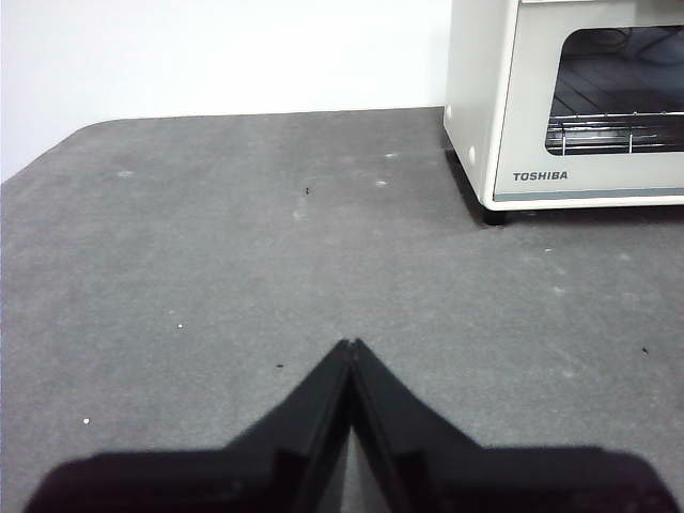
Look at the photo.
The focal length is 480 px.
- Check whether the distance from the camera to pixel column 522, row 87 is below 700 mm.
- Yes.
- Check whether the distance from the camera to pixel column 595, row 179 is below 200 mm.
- No.
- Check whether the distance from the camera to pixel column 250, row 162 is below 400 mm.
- No.
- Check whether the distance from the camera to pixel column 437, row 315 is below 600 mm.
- Yes.
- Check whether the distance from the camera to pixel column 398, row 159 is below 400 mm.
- No.
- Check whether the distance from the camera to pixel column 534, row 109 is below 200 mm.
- No.
